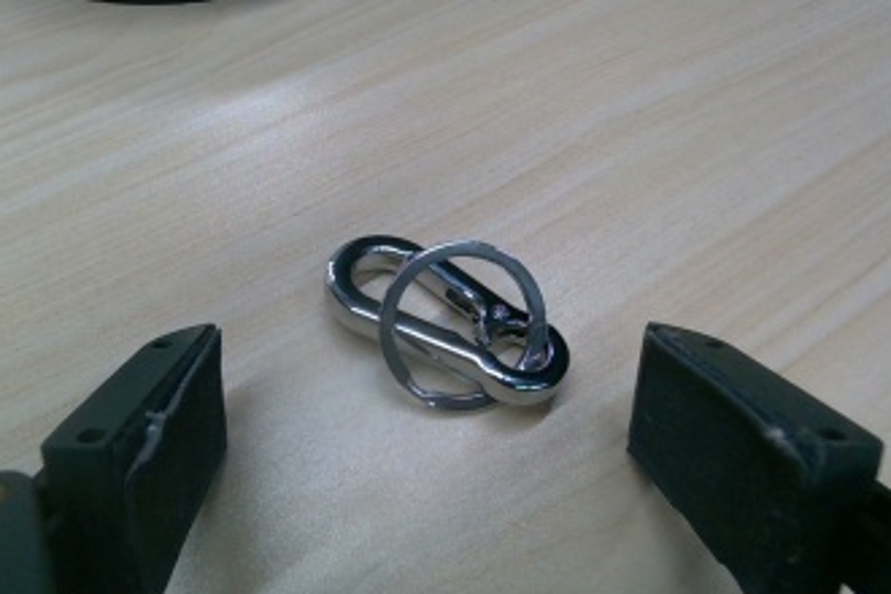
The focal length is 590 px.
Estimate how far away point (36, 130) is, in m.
0.14
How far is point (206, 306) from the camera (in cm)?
12.0
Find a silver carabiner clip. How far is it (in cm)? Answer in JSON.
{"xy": [525, 384], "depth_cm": 10.5}
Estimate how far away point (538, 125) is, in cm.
14.6
